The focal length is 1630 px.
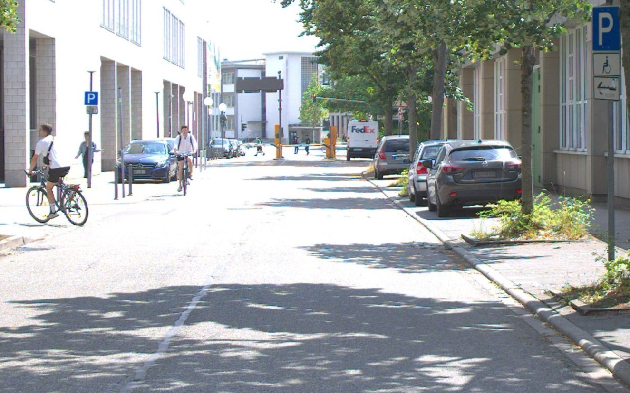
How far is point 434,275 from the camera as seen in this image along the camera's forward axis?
1878cm

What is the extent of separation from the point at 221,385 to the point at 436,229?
17968 millimetres

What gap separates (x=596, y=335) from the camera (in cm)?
1237

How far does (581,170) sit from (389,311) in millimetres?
27002

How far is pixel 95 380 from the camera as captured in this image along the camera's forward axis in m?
10.4

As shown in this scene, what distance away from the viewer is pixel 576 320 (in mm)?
13499

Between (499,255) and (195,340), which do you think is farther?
(499,255)

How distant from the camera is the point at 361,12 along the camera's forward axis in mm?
63650

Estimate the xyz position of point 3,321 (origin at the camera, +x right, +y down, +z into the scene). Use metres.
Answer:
(-2.64, 1.05, 13.85)

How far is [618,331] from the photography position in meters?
12.7

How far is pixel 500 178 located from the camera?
30.7 metres

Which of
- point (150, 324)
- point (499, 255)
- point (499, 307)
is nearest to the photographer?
point (150, 324)

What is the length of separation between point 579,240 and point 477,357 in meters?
11.5

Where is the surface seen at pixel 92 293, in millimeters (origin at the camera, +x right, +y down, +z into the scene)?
(-2225, 961, 16387)

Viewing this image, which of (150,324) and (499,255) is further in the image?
(499,255)

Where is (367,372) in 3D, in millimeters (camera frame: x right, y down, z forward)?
(348, 1151, 10725)

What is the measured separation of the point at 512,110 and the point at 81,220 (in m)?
29.2

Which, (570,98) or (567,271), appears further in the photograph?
(570,98)

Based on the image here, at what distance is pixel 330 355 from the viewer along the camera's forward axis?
11.6 metres

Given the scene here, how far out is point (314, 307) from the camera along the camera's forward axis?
14.9 m

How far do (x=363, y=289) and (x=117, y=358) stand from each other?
550 centimetres

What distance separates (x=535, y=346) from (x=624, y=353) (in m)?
0.87

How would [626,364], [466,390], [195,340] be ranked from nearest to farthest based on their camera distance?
1. [466,390]
2. [626,364]
3. [195,340]
